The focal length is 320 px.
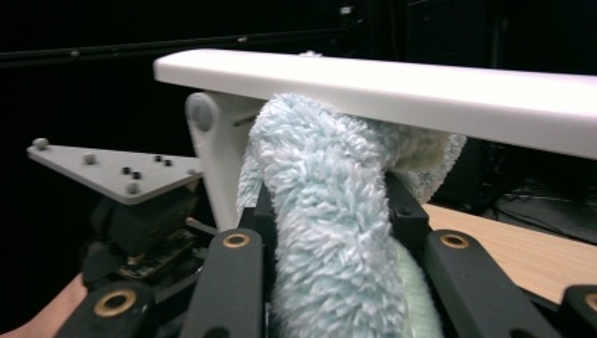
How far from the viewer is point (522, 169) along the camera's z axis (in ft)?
6.501

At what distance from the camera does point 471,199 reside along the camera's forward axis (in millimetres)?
1807

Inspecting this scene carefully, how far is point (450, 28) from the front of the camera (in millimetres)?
1538

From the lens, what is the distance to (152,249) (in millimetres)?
193

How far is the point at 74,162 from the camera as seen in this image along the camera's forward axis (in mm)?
162

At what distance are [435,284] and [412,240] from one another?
0.012 m

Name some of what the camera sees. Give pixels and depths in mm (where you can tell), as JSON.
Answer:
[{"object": "fluffy pale-blue cloth", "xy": [325, 213], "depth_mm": 71}, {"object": "light bar", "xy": [399, 88]}, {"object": "stem", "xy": [215, 156], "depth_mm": 135}]

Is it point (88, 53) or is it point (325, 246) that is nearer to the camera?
point (325, 246)

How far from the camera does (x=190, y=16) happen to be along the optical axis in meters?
1.086

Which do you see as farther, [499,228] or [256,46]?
[256,46]

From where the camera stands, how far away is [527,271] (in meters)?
0.428

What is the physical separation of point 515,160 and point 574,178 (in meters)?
0.333

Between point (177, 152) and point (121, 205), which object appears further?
point (177, 152)

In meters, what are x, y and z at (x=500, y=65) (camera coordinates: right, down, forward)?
(1.198, -0.615, 1.880)

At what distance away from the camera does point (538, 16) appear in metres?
1.671

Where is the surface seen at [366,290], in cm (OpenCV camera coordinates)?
(1.3, 2.4, 6.2)

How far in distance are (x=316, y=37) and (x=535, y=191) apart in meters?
1.583

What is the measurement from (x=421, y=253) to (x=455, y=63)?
1766 millimetres
